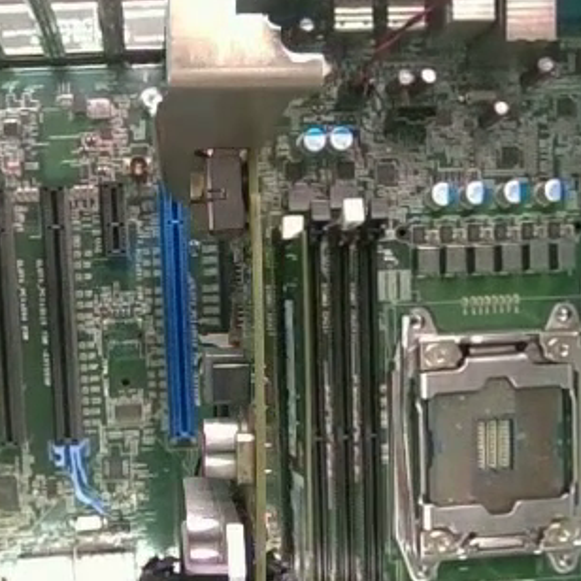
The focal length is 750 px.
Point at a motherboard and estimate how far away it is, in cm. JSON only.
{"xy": [495, 476], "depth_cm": 27.5}
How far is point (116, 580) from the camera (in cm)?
27.0
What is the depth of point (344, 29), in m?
0.247
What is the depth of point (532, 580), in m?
0.283
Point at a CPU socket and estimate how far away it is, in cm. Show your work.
Pixel: (491, 406)
Edge pixels: (488, 335), (496, 556)
Span in the image = √((496 − 488)² + (556 − 335)²) = 221 px
Real span ≈ 8.3 cm
Depth = focal length × real span / span in the image = 750 × 8.3 / 221 = 28.2 cm
